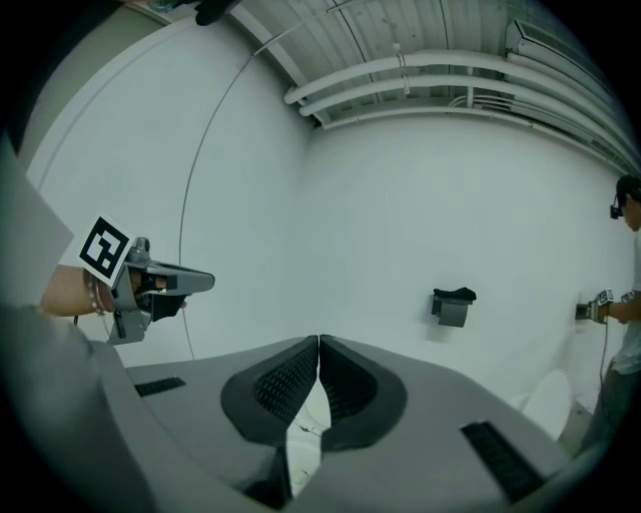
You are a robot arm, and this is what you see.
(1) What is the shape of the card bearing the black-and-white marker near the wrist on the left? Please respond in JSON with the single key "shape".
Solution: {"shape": "square"}
(2) Determine the distance from the spot at column 453, row 306 to the spot at column 407, row 188.
Solution: In the real scene, the spot at column 453, row 306 and the spot at column 407, row 188 are separated by 75.4 centimeters, point to point.
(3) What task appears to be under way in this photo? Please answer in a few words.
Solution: Operating hand-held grippers
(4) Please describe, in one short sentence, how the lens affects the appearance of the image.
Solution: The wide-angle lens bends straight lines into curves and leaves the corners dark.
(5) Quick one: depth of the spot at column 453, row 306?
Solution: Measured from the camera, the spot at column 453, row 306 is 56.2 centimeters away.
(6) Determine whether the spot at column 257, row 195 or the spot at column 270, row 320 is closer to the camera.
Solution: When the spot at column 257, row 195 and the spot at column 270, row 320 are compared by distance to the camera, the closer is the spot at column 257, row 195.
(7) Tell me how far into the scene the spot at column 325, row 179 sits, measured from the camera.
Solution: The spot at column 325, row 179 sits 119.9 centimeters from the camera.
